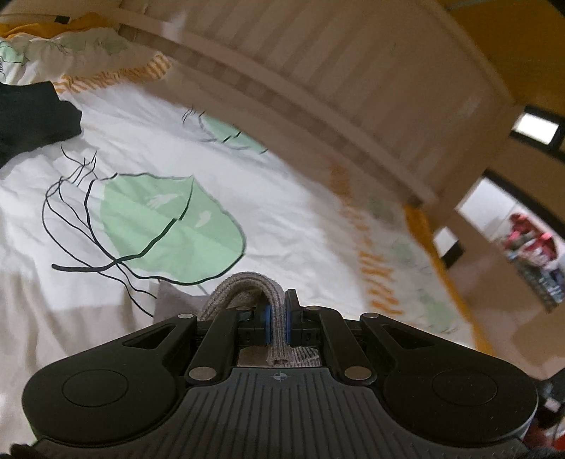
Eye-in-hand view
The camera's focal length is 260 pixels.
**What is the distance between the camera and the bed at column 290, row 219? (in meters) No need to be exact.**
0.51 meters

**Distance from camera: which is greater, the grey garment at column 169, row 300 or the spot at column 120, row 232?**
The spot at column 120, row 232

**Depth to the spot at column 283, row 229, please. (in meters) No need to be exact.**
0.47 meters

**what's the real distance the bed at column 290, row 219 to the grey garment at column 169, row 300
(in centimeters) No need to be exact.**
34 centimeters

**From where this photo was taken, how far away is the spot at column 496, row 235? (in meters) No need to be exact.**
1.23 meters

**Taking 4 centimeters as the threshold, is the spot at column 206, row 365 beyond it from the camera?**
Yes

